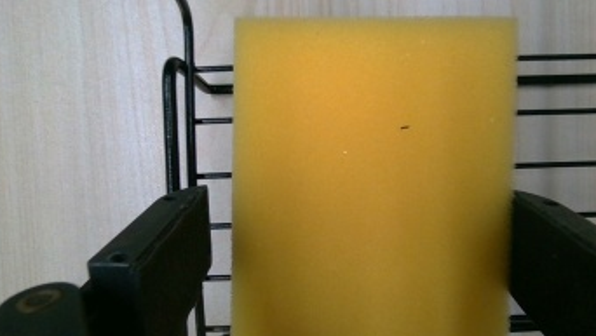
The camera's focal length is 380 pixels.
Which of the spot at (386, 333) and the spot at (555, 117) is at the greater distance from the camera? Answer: the spot at (555, 117)
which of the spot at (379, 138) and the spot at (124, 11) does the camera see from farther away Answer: the spot at (124, 11)
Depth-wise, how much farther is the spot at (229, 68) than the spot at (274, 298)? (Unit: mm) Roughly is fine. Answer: 60 mm
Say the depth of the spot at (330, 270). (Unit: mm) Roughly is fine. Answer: 91 mm
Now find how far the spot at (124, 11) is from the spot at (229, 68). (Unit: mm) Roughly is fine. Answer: 53 mm
